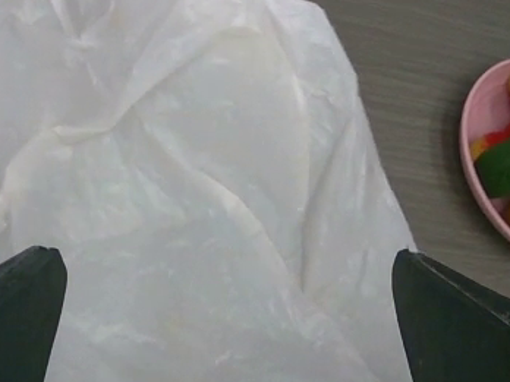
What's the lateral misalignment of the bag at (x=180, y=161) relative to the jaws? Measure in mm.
Left 28 mm.

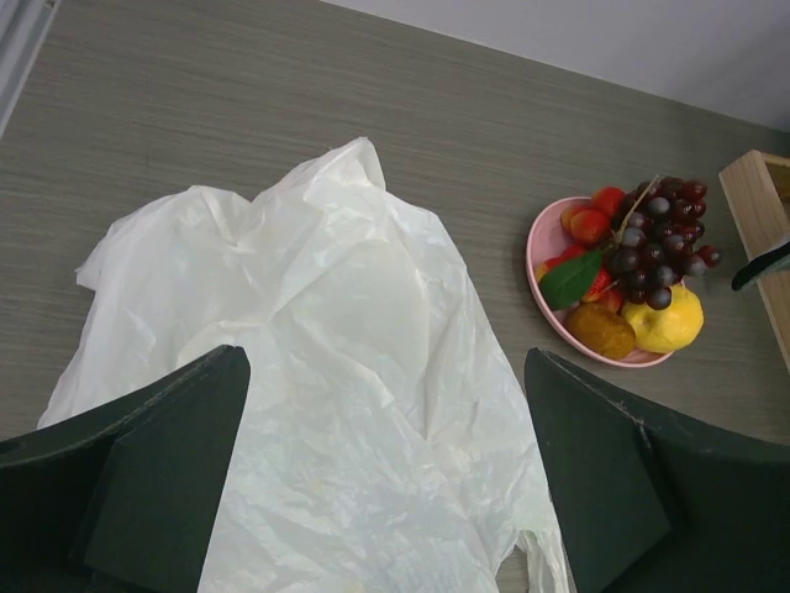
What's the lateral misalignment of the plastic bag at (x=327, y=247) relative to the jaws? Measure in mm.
Left 35 mm.

